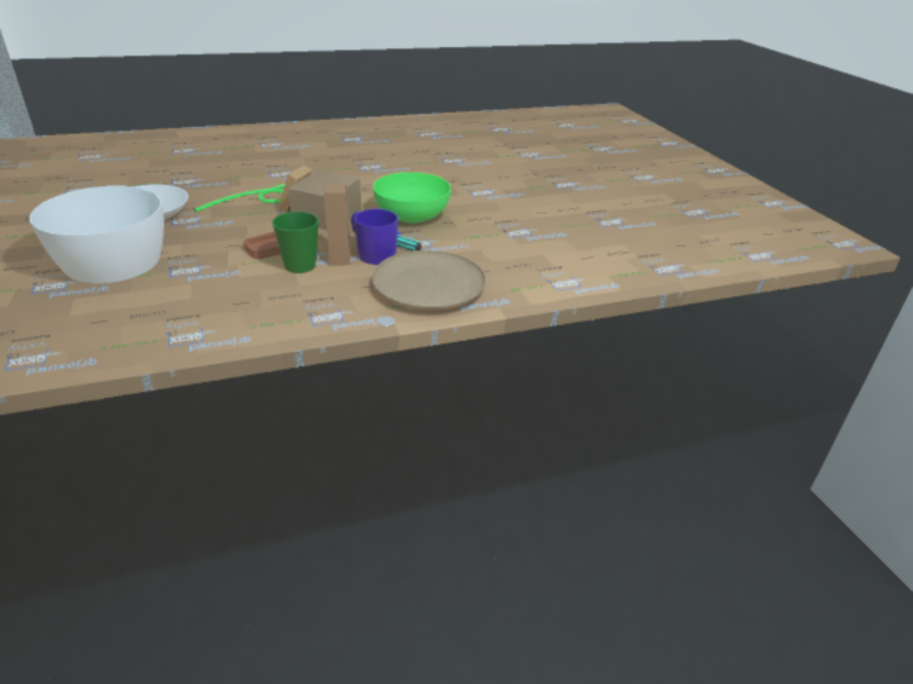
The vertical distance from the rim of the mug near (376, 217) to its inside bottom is 63 mm.
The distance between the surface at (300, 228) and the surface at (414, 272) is 197 mm.
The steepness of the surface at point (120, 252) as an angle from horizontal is 78 deg.
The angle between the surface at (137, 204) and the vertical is 9 deg.
